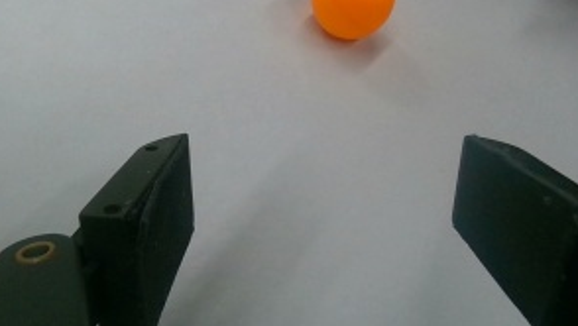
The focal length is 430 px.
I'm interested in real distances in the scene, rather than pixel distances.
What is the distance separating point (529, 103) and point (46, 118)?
22.9 cm

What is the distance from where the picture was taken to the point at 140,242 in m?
0.070

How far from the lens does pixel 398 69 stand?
0.216 metres

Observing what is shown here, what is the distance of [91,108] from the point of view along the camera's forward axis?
0.161 meters

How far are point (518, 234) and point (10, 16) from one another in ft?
0.661

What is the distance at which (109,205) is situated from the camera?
71 millimetres

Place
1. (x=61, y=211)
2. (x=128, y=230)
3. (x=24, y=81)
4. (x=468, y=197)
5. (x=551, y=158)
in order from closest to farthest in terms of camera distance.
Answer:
(x=128, y=230) < (x=468, y=197) < (x=61, y=211) < (x=24, y=81) < (x=551, y=158)

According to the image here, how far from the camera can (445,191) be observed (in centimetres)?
18.0

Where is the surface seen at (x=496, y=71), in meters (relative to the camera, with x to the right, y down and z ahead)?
(0.114, -0.050, 0.235)

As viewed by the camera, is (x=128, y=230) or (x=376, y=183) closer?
(x=128, y=230)

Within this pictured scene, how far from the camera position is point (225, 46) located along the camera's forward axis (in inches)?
7.71

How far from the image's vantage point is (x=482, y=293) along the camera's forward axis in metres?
0.158

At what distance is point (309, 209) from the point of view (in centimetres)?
16.0

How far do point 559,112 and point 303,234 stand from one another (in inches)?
6.53

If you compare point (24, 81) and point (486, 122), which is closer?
point (24, 81)

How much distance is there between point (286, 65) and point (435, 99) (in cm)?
7.6

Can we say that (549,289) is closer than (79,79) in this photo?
Yes

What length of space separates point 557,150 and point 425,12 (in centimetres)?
10.4

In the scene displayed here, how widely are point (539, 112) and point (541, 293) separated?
178mm

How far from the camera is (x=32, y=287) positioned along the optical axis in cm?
6.0

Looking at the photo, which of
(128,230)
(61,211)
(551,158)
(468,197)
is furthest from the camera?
(551,158)

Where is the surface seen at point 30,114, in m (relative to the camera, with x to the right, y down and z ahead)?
(-0.095, -0.018, 0.154)

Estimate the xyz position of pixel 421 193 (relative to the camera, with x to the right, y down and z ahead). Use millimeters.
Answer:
(55, 13, 177)
